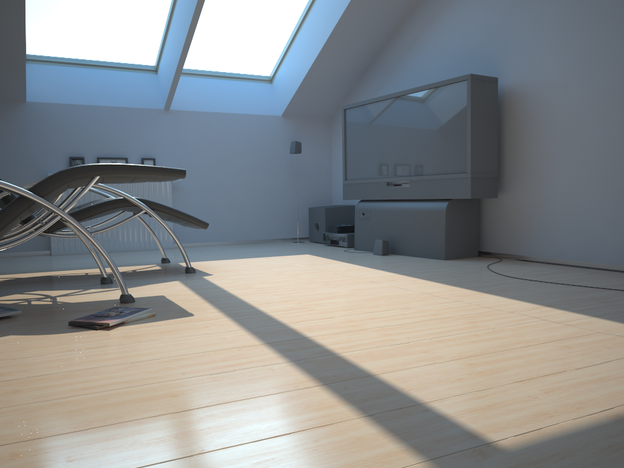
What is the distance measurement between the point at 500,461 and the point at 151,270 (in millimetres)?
3478

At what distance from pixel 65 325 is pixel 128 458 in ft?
4.62

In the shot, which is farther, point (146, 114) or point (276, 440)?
point (146, 114)

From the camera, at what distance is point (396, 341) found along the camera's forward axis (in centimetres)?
203

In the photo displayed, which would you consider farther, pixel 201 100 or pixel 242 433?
pixel 201 100

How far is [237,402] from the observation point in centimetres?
145

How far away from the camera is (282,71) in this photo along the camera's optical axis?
6623 millimetres

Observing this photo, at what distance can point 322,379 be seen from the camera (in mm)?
1617

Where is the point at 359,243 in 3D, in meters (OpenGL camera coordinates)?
(0.47, -0.10, -5.51)

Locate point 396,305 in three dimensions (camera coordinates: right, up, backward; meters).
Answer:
(0.40, -0.34, -2.70)

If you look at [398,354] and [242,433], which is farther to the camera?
[398,354]

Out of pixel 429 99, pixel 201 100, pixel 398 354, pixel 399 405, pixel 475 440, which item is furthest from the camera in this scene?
pixel 201 100

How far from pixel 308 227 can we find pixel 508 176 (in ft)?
9.58

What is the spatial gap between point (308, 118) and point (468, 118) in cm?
288

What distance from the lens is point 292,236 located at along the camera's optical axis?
686 centimetres

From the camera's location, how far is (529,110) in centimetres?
433

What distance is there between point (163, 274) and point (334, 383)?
8.68 ft

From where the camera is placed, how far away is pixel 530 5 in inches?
168

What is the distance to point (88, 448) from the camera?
3.90 ft

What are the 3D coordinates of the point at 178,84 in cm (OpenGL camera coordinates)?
(-149, 168, -632)

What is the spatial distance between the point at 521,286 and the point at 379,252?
1914 millimetres

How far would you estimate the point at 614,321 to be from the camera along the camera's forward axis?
2.29 m

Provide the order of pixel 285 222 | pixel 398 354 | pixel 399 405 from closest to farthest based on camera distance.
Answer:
pixel 399 405, pixel 398 354, pixel 285 222
